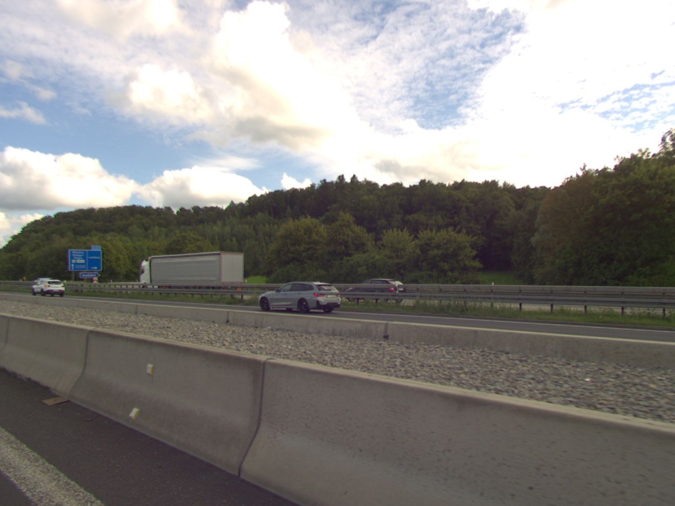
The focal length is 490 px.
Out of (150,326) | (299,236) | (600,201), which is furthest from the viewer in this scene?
(299,236)

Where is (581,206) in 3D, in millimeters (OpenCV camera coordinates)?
(18070, -3350, 35604)

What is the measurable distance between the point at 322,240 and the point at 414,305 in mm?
32731

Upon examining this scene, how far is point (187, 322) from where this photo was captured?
28.6 feet

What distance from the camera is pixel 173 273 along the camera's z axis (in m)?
52.0

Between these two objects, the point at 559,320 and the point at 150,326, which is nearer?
the point at 150,326

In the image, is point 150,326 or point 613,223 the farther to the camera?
point 613,223

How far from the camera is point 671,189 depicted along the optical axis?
30522 mm

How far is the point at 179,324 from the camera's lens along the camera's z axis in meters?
8.42

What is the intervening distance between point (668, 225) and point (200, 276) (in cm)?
3897

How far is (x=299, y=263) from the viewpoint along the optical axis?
59.7m

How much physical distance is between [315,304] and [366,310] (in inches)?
96.9

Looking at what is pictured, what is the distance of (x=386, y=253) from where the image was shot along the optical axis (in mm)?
49051

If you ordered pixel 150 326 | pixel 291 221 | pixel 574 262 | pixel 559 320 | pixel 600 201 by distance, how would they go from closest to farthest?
pixel 150 326, pixel 559 320, pixel 600 201, pixel 574 262, pixel 291 221

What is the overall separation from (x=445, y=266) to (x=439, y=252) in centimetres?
457

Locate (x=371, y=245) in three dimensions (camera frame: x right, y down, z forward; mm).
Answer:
(3772, -824, 54605)

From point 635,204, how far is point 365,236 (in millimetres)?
28478

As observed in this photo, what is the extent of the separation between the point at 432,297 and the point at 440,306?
572 millimetres

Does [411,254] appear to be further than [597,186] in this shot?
Yes

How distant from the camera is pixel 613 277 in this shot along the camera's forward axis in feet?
107

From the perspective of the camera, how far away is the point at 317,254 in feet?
192

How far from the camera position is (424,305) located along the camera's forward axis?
75.2ft

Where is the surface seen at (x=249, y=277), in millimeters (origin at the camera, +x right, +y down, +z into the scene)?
(-8095, 2252, 45907)
